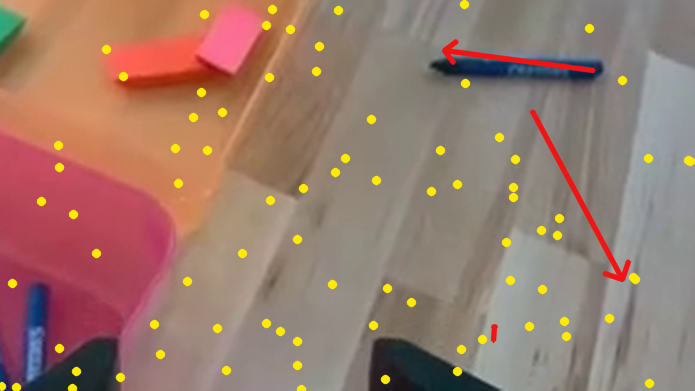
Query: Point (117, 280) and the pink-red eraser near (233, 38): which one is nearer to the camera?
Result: point (117, 280)
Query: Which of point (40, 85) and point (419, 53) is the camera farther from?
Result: point (419, 53)
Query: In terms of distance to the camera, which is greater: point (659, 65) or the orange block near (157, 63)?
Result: point (659, 65)
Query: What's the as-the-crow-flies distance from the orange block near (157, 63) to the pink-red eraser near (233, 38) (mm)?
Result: 38
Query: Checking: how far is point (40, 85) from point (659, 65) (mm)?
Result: 308
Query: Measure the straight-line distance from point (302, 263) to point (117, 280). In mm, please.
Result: 78
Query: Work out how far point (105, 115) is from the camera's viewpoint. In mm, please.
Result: 341
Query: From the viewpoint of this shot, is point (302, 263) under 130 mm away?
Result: No.
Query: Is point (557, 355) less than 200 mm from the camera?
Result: No.
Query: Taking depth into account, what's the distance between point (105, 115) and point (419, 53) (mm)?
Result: 159
